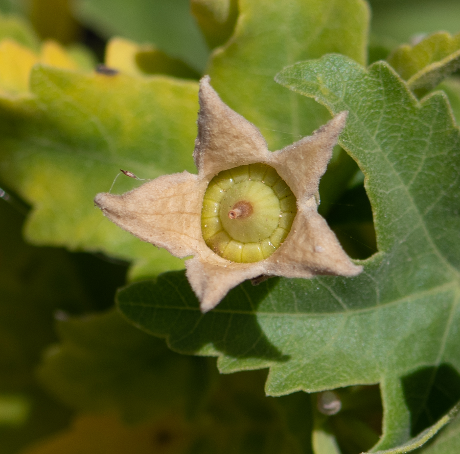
**Question:** Which object lies further away from the lens, the green seed capsule or the yellowing leaf at 144,60? Tell me briefly.
**Answer:** The yellowing leaf is more distant.

**Question:** how far away is the dried calyx at 237,207 from the camera in this shot
Tell me briefly.
**Answer:** The camera is 0.073 metres from the dried calyx at 237,207.

